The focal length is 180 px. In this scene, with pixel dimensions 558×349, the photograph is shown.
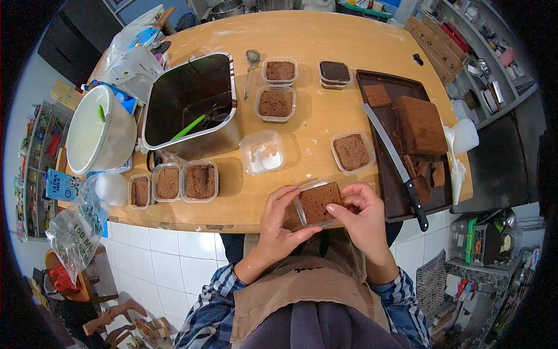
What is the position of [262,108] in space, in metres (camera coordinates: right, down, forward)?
(-0.033, -0.131, 0.331)

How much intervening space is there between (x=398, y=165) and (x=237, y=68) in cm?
46.9

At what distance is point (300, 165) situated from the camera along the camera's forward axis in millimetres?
349

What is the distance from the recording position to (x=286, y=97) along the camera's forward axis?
33.1 cm

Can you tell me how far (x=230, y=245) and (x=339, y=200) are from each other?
0.396 metres

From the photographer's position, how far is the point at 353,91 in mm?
371

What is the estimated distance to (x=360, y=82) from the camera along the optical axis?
1.174ft

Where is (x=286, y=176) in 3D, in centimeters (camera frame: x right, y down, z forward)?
(1.4, 0.1, 34.7)

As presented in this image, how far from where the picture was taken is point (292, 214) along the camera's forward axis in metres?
0.333

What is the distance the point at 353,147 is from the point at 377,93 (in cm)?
18.1

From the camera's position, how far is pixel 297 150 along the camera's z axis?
35.4cm

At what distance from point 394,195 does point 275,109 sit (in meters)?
0.294

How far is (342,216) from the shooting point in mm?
243

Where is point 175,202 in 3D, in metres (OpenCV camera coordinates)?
(-0.234, 0.061, 0.353)

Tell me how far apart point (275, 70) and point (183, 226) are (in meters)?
0.397

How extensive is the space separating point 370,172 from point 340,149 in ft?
0.292

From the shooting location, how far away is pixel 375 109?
35.1 cm

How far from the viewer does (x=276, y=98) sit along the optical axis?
333mm
